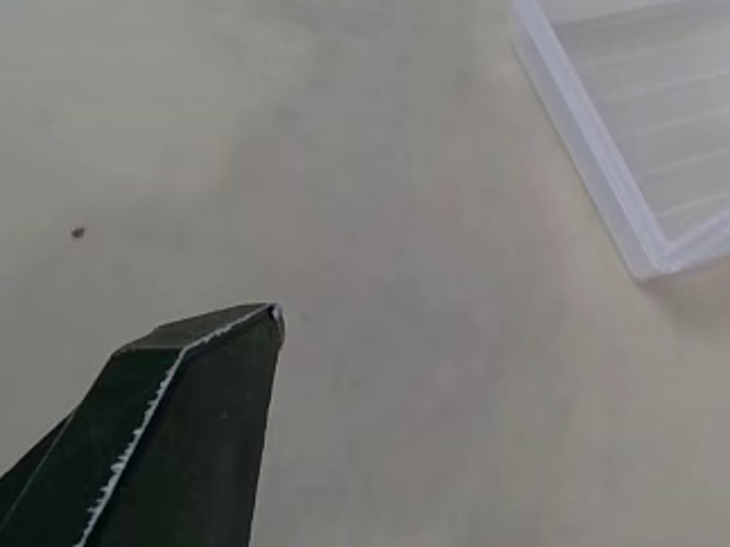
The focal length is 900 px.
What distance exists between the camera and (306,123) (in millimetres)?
243

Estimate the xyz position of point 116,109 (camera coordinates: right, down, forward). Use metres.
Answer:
(-0.063, -0.042, 0.239)

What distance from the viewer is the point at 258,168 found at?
23.5cm

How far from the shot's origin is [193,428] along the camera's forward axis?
78 millimetres

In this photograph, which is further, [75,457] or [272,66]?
[272,66]

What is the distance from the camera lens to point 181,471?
2.96 inches

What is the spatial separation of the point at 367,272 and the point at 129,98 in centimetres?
7.8

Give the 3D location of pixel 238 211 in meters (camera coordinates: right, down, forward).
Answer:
(-0.031, -0.016, 0.229)

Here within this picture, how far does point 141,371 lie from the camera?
0.077m

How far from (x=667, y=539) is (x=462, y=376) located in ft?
0.199

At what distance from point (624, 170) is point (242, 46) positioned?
111 millimetres

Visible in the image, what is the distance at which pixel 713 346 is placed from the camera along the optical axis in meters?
0.224

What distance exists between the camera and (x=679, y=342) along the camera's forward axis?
224 millimetres

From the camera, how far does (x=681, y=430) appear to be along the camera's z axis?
0.696ft

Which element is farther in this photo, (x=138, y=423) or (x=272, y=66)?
(x=272, y=66)

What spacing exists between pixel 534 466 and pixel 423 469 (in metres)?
0.026

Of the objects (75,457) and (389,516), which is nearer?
(75,457)

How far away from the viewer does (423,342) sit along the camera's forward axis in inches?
8.58

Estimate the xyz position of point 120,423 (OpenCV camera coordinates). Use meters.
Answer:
(-0.018, 0.011, 0.071)

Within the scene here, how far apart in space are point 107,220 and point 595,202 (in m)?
0.126

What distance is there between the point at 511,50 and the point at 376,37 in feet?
0.133
